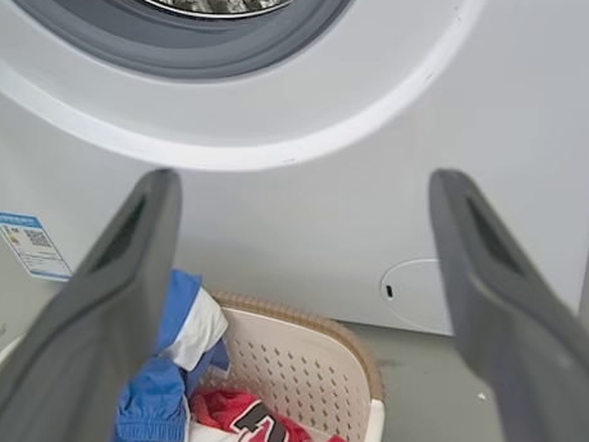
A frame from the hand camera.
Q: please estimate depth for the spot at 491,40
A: ~15.0 in
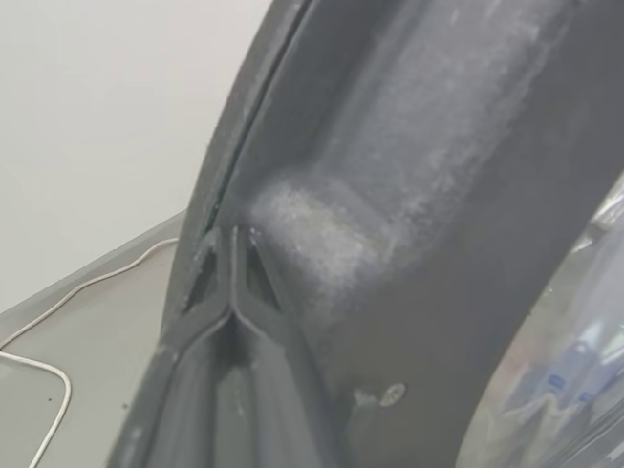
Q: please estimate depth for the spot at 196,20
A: ~32.5 in
